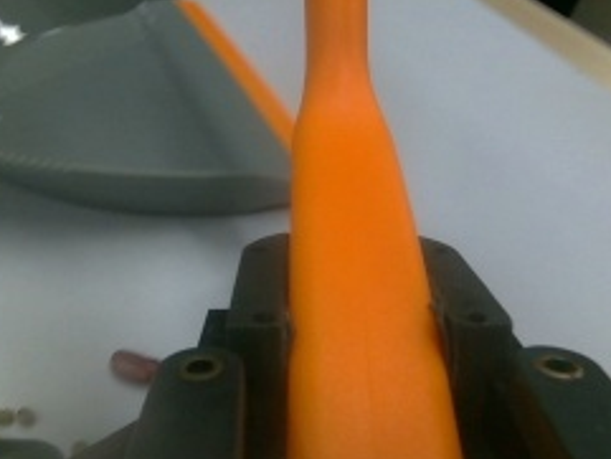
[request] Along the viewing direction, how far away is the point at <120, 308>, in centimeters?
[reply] Close to 16.4 cm.
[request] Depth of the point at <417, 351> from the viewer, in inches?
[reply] I'd estimate 3.0 in.
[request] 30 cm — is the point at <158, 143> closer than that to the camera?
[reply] Yes
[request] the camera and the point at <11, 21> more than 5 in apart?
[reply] Yes
